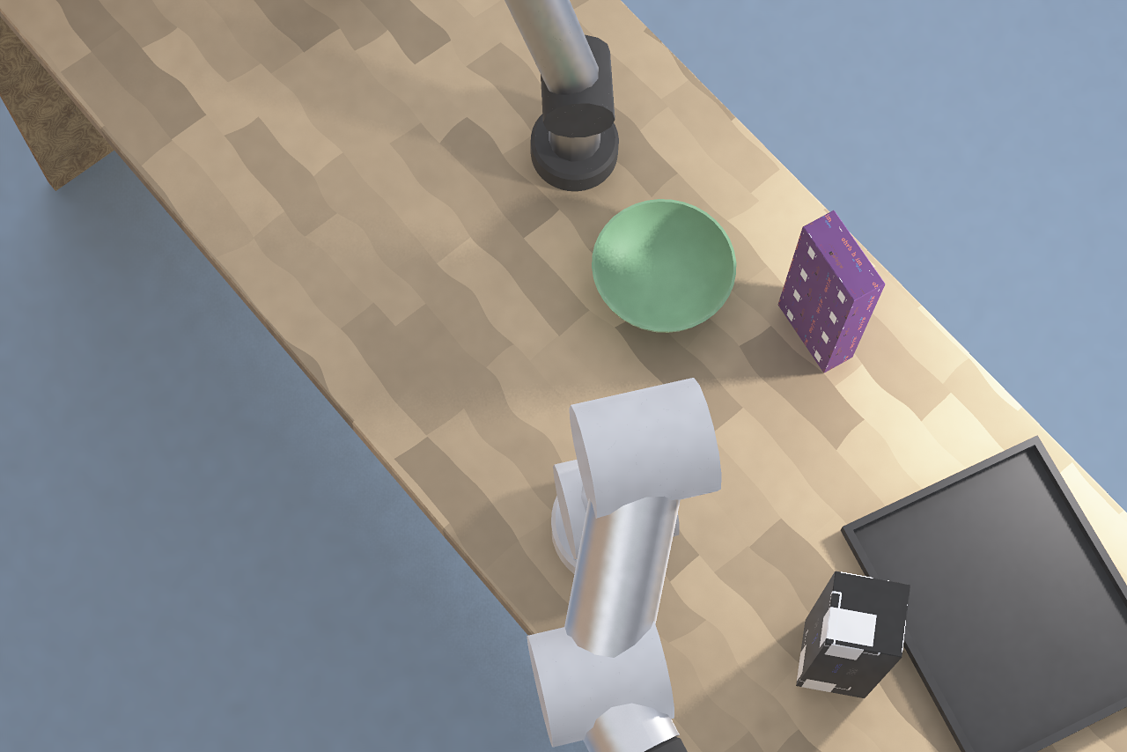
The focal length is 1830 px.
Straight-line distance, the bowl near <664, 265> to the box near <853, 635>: 0.49 m.
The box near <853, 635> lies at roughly 1.59 m from the camera.
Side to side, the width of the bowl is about 0.15 m.
